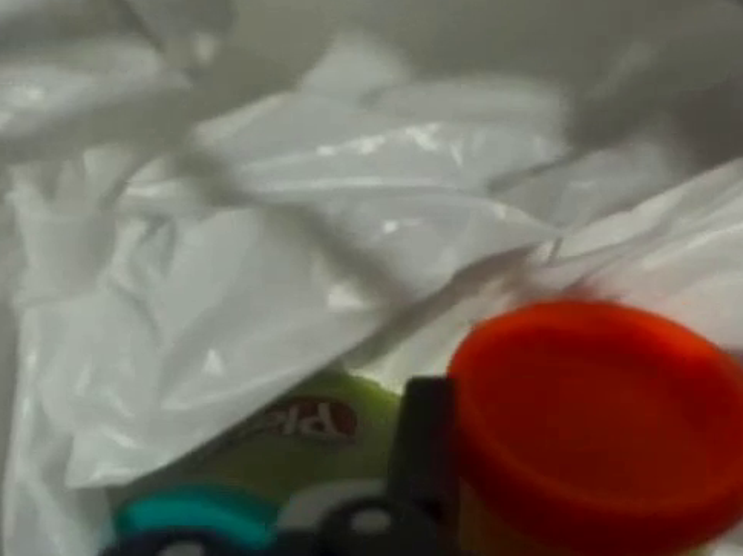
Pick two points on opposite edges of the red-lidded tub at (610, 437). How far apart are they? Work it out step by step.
Actual size ≈ 4.7 cm
Opposite edges: (447, 367), (728, 529)
Size in pixels = √((728 − 447)² + (529 − 367)²) = 324 px
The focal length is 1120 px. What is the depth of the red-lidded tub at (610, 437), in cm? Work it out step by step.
Depth = focal length × actual size / size in pixels = 1120 × 4.7 / 324 = 16.2 cm
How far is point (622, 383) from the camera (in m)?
0.175
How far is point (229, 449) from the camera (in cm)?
17.3
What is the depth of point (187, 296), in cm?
14.7
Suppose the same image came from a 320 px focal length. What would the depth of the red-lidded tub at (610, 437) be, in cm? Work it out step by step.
Depth = focal length × actual size / size in pixels = 320 × 4.7 / 324 = 4.6 cm
